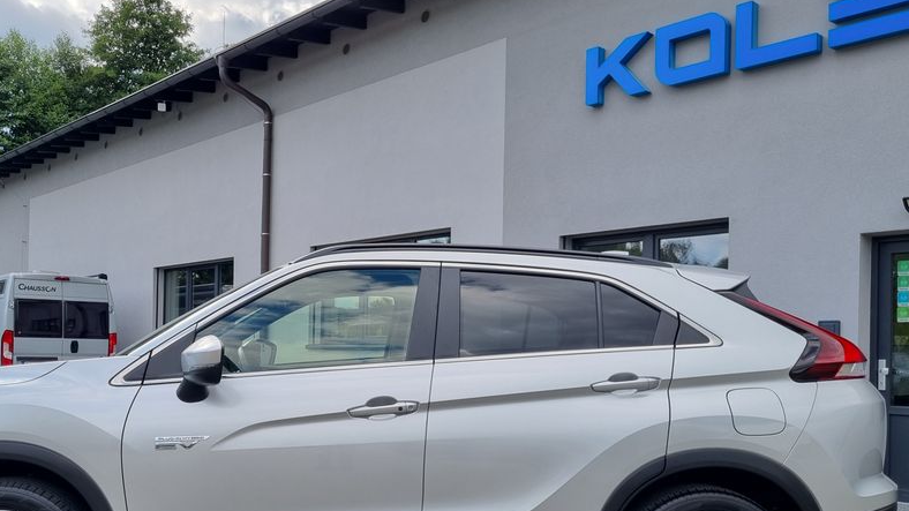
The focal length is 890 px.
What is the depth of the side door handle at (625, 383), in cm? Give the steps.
Edge pixels: (591, 384), (661, 381)
Actual size ≈ 26.3 cm
Apparent size = √((661 − 591)² + (384 − 381)²) = 70 px
Depth = focal length × actual size / apparent size = 890 × 26.3 / 70 = 334.4 cm
